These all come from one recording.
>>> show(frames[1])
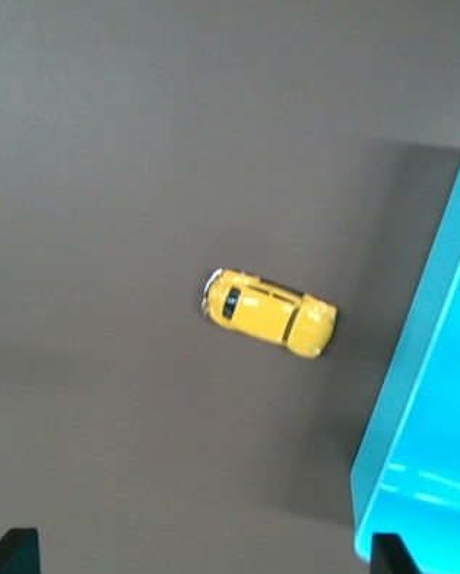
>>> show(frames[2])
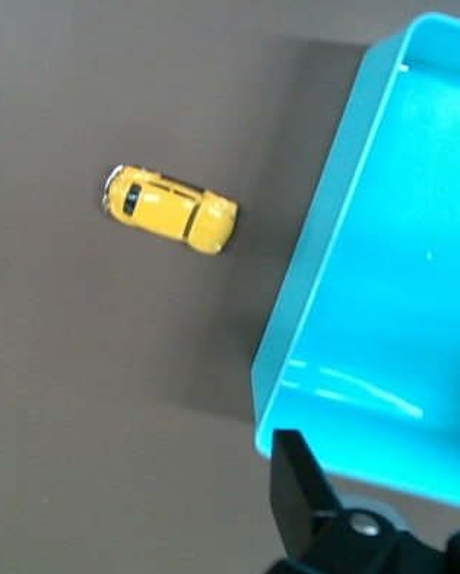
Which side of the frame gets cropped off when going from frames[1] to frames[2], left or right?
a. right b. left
b
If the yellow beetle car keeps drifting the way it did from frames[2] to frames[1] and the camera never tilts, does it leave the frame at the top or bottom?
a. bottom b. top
a
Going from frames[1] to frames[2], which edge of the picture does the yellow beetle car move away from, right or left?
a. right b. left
a
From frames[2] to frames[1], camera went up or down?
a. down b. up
b
